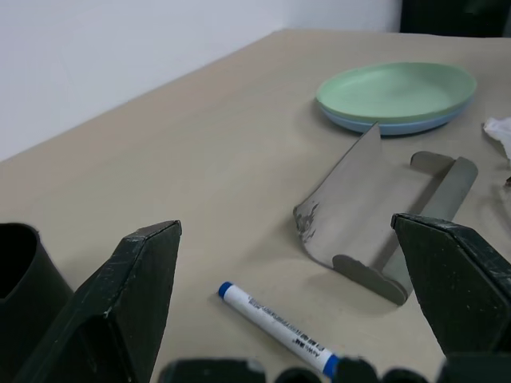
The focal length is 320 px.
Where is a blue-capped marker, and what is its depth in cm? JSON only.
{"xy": [307, 349], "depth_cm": 18.3}
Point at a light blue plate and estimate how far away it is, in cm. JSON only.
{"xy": [405, 128], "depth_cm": 34.3}
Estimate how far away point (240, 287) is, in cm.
24.1
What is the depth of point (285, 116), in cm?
44.1
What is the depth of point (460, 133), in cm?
34.1
